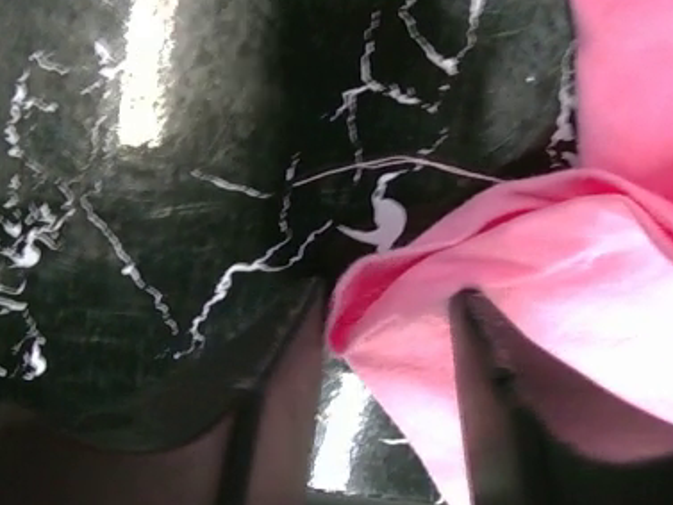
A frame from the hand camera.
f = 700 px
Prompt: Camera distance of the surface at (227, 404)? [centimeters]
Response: 8.5 cm or so.

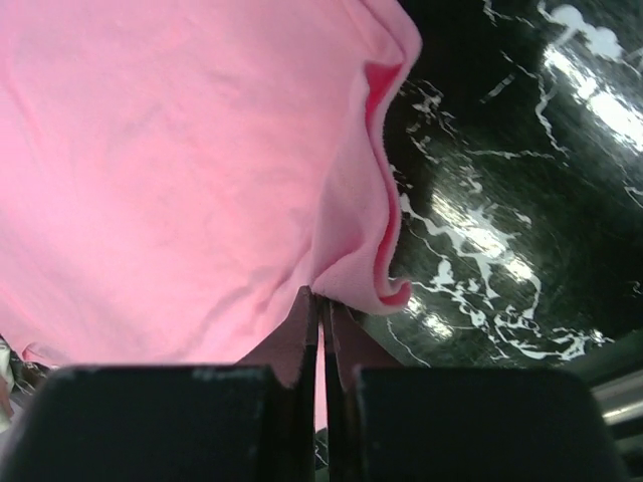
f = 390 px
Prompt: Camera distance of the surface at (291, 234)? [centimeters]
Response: 24.8 cm or so.

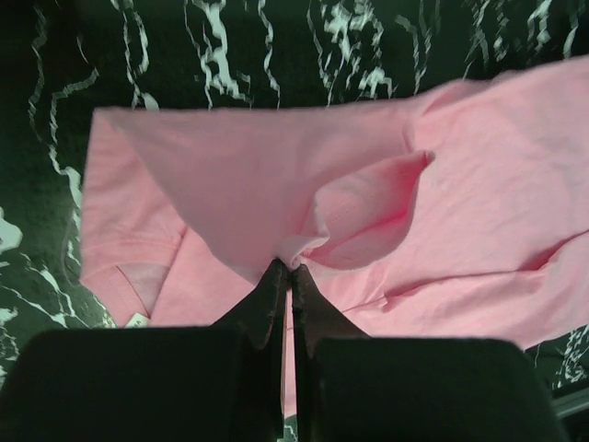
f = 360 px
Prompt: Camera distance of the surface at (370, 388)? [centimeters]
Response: 3.1 cm or so.

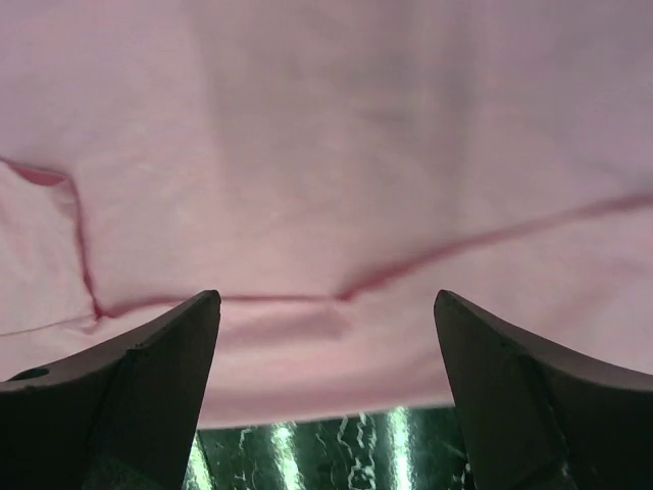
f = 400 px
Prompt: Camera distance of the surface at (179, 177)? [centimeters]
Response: 25.0 cm or so.

